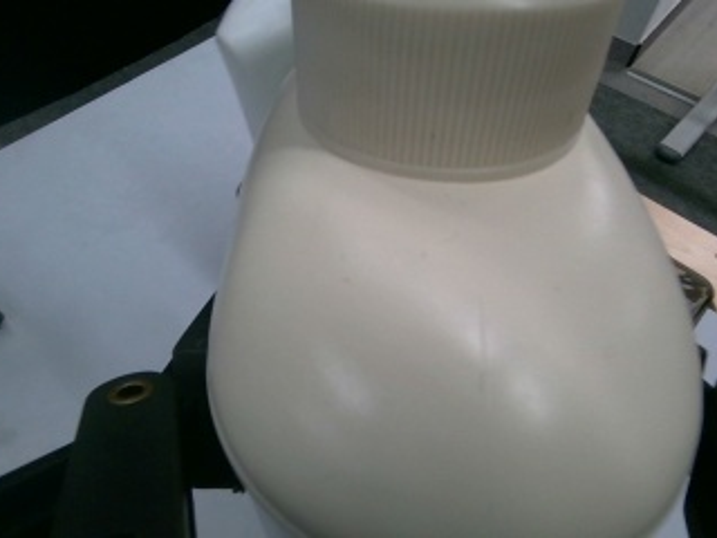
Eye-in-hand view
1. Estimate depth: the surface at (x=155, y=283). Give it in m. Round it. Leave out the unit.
0.37
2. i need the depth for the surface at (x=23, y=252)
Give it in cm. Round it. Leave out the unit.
39
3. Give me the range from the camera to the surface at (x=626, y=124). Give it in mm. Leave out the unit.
1376
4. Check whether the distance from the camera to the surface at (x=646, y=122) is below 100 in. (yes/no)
yes
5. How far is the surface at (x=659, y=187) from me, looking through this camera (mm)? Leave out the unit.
1253
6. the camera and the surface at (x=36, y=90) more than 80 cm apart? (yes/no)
yes
